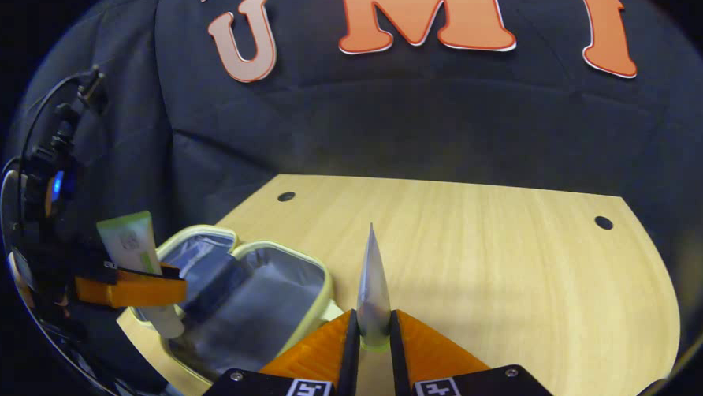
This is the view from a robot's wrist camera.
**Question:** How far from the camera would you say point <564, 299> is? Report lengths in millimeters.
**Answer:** 273

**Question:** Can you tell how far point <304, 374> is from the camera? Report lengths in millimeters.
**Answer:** 73

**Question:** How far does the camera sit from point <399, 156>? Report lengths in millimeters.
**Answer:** 648

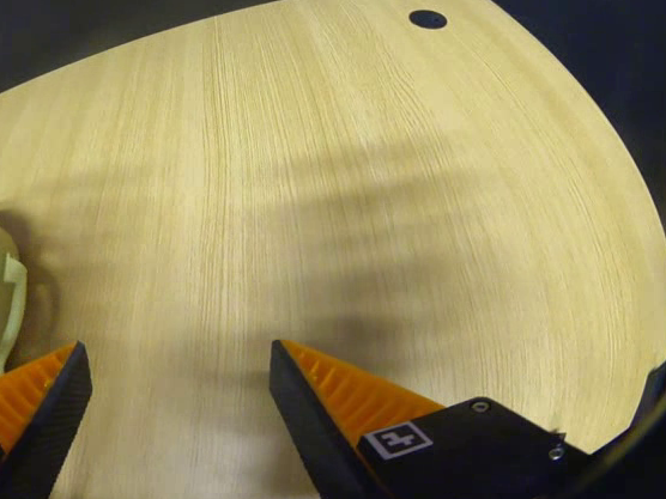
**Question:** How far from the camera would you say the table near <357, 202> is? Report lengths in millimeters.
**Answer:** 379

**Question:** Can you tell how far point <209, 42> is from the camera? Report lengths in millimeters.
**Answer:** 497

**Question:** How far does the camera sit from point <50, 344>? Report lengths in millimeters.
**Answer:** 312

